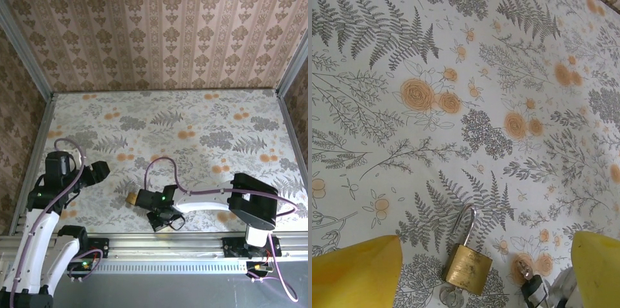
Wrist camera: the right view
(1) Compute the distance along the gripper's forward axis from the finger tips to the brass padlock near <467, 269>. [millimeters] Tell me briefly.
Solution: Close to 113 mm.
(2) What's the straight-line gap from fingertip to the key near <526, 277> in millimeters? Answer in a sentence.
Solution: The gap is 260 mm.
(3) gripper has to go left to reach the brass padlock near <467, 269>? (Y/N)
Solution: Y.
